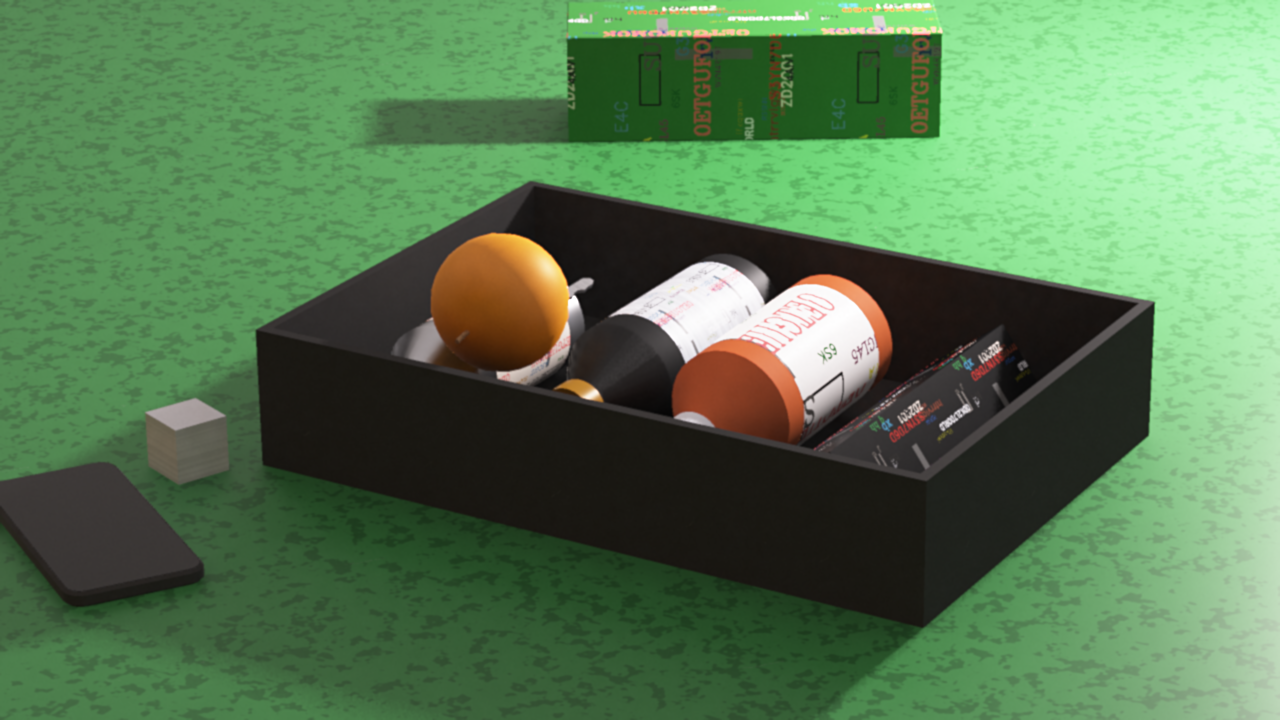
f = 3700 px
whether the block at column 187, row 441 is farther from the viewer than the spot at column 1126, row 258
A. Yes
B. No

B

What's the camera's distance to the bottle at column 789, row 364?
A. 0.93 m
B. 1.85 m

B

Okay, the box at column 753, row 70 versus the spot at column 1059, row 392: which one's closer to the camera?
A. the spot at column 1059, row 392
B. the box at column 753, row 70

A

